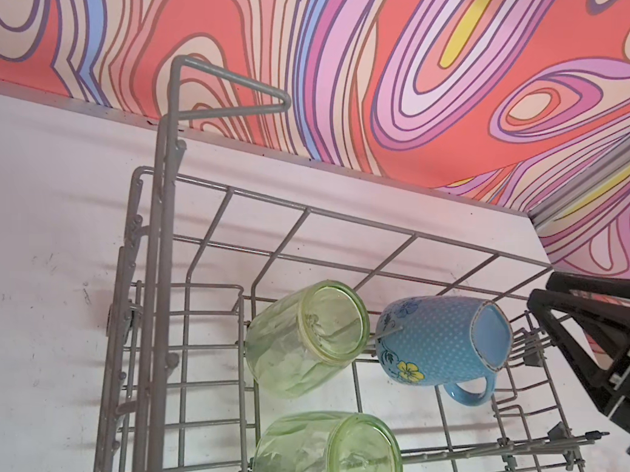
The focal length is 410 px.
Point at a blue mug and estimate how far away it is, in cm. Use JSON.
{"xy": [437, 341], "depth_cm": 34.2}
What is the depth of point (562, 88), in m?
0.630
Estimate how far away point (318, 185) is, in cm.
58.8
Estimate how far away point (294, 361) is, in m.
0.315
